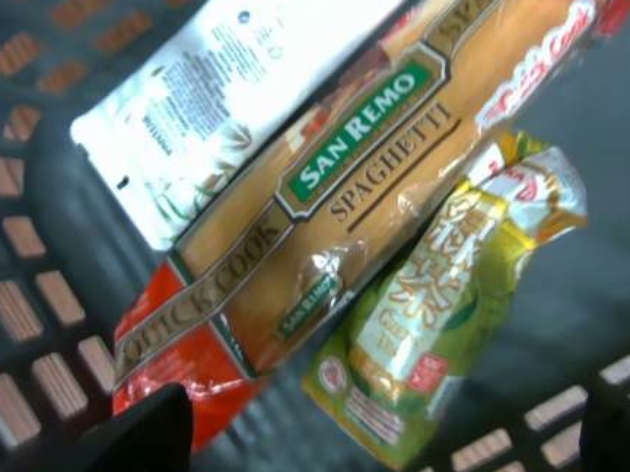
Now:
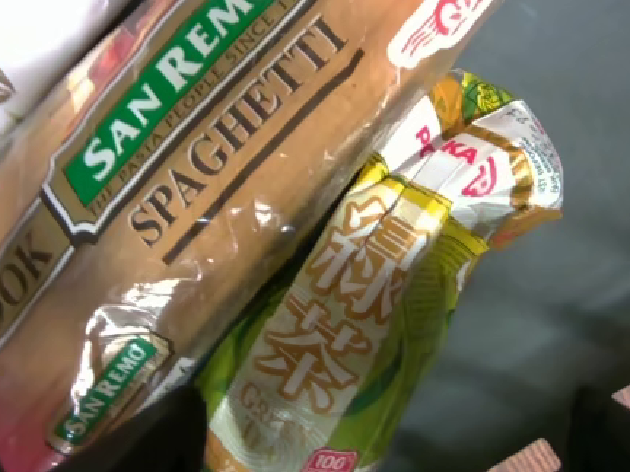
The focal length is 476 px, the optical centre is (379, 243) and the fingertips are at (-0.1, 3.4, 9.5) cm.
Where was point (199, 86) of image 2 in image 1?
[369, 138]
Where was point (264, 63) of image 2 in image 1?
[407, 125]
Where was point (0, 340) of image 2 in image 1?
[244, 278]
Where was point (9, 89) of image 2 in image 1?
[249, 141]
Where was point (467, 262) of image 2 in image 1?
[523, 255]
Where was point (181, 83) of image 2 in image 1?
[359, 136]
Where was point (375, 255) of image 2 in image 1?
[464, 231]
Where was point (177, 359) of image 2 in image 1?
[345, 291]
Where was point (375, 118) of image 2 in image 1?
[467, 154]
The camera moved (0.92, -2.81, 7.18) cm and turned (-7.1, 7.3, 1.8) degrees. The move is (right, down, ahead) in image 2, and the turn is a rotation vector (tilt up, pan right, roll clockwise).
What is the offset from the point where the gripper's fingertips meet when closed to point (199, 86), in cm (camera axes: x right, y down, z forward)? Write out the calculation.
In image 1: (369, 138)
Lens distortion: small
Without the rotation = (369, 138) rotated by (7.1, -7.3, -1.8) degrees = (302, 74)
Disparity in x = 302 - 199 = 103 px
Pixels from centre = 302 - 379 = -77 px
Depth = (focal length * move right - pixels from centre * move ahead) / disparity = (476 * 0.92 - (-77) * 7.18) / 103 = (437.92 - (-552.86)) / 103 = 990.78 / 103 = 9.6 cm
Right of the camera = (x - centre x) * depth / focal length = (199 - 379) * 9.6 / 476 = -3.6 cm
Down from the camera = (y - centre y) * depth / focal length = (86 - 243) * 9.6 / 476 = -3.2 cm
From the fingertips = (right, down, depth) - fingertips = (-3.6, -3.2, 9.6) - (-0.1, 3.4, 9.5) = (-3.5, -6.6, 0.1) cm
Between the fingers? no
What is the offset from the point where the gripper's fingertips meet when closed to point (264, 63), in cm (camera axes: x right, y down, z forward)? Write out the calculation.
In image 1: (407, 125)
Lens distortion: small
Without the rotation = (407, 125) rotated by (7.1, -7.3, -1.8) degrees = (341, 60)
Disparity in x = 341 - 264 = 77 px
Pixels from centre = 341 - 379 = -38 px
Depth = (focal length * move right - pixels from centre * move ahead) / disparity = (476 * 0.92 - (-38) * 7.18) / 77 = (437.92 - (-272.84)) / 77 = 710.76 / 77 = 9.2 cm
Right of the camera = (x - centre x) * depth / focal length = (264 - 379) * 9.2 / 476 = -2.2 cm
Down from the camera = (y - centre y) * depth / focal length = (63 - 243) * 9.2 / 476 = -3.5 cm
From the fingertips = (right, down, depth) - fingertips = (-2.2, -3.5, 9.2) - (-0.1, 3.4, 9.5) = (-2.1, -6.9, -0.3) cm
Between the fingers? no
